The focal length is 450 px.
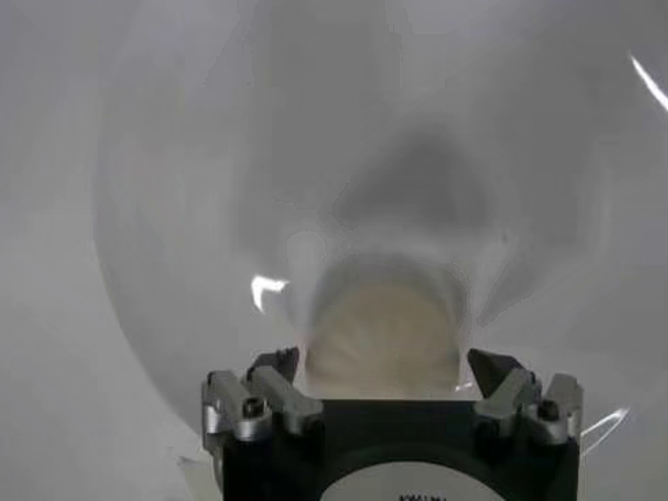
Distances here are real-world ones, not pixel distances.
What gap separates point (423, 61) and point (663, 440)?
0.855 ft

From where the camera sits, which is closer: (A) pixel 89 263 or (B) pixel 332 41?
(B) pixel 332 41

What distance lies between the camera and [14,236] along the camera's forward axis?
0.255 m

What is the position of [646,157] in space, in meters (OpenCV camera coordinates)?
(0.166, -0.050, 0.225)

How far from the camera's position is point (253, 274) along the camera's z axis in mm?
246

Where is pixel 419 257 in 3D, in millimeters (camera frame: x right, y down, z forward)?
(47, 4, 243)

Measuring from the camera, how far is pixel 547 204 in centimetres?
23.6

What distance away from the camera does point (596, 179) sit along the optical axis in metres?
0.232

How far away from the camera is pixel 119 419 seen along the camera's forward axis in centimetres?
26.4

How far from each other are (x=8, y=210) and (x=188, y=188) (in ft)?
0.341

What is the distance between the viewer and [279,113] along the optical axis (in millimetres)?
235

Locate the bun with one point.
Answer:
(384,341)

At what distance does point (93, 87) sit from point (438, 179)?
191 millimetres

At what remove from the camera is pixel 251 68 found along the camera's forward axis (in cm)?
22.9

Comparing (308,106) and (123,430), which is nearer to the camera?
(308,106)

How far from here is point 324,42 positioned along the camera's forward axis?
9.00 inches

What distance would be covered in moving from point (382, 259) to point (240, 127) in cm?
10.3
